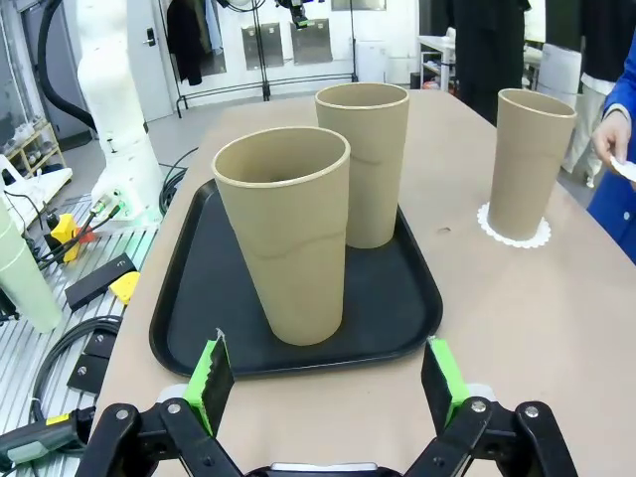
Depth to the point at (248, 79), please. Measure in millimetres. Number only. 3690
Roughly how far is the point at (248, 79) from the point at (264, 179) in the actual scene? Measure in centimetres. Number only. 396.8
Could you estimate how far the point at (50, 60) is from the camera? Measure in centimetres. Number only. 298.5
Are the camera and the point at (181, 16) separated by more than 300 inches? Nope
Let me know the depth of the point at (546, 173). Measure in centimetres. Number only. 31.0
